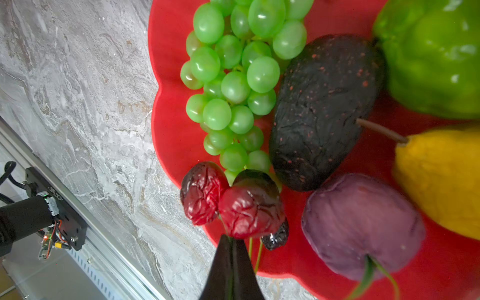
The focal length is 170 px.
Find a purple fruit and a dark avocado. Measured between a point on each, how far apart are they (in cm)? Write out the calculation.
Purple fruit: at (360, 219), depth ≈ 8.3 cm
Dark avocado: at (332, 83), depth ≈ 8.2 cm
Difference in the image plane ≈ 6.4 cm
Depth difference = 8.3 - 8.2 = 0.1 cm
Straight-line distance = √(difference in the image plane² + depth difference²) = √(6.4² + 0.1²) = 6.4 cm
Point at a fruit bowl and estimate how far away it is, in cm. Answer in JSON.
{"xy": [334, 17], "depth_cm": 11.8}
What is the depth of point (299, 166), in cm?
10.0
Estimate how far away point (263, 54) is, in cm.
9.7
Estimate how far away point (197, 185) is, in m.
0.090
